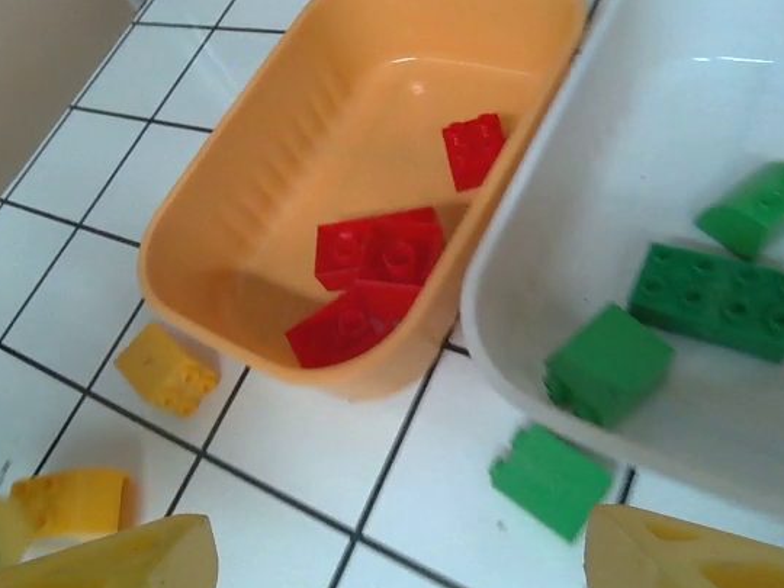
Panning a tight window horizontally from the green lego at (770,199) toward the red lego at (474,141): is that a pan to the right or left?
Left
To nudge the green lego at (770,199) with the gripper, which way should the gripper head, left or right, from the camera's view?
Right
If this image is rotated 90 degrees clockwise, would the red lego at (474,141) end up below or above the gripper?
Below
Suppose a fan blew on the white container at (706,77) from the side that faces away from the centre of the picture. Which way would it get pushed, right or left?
Left
